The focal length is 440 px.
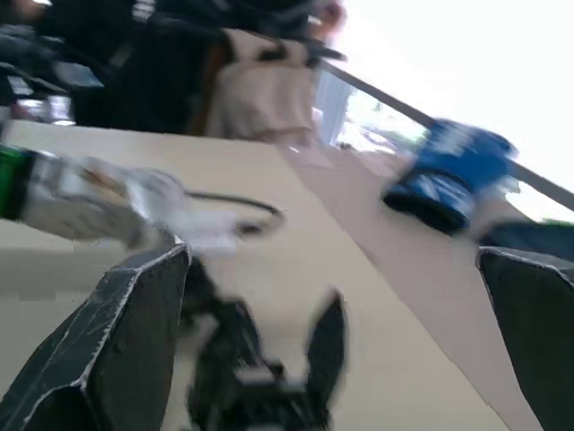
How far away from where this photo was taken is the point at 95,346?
0.204 ft

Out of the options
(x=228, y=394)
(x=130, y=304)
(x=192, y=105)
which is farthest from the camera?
(x=192, y=105)

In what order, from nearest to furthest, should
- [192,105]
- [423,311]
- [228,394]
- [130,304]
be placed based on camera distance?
1. [130,304]
2. [228,394]
3. [423,311]
4. [192,105]

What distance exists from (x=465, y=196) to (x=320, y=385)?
488 mm

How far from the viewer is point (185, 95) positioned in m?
0.94

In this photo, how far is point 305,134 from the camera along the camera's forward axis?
1.02 meters

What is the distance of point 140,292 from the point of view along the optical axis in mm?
75

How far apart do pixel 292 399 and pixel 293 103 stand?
2.669 ft

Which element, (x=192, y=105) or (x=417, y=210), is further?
(x=192, y=105)

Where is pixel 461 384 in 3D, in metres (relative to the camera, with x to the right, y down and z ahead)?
(0.144, 0.139, 0.354)

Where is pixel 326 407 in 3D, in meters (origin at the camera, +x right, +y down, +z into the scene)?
(0.022, 0.106, 0.240)

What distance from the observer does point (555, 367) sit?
74mm

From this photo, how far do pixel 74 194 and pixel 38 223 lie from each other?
0.123ft

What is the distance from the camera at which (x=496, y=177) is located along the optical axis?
70.9 cm

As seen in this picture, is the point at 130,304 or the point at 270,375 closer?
the point at 130,304

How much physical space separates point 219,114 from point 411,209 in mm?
469

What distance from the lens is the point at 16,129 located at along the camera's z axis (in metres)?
0.62

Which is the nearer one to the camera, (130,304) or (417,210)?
(130,304)

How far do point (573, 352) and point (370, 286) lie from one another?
389 mm

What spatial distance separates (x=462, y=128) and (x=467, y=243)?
0.25 m

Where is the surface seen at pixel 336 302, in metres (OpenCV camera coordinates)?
(0.027, 0.046, 0.232)

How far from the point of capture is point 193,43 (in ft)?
2.91

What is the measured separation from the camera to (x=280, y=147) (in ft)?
2.59
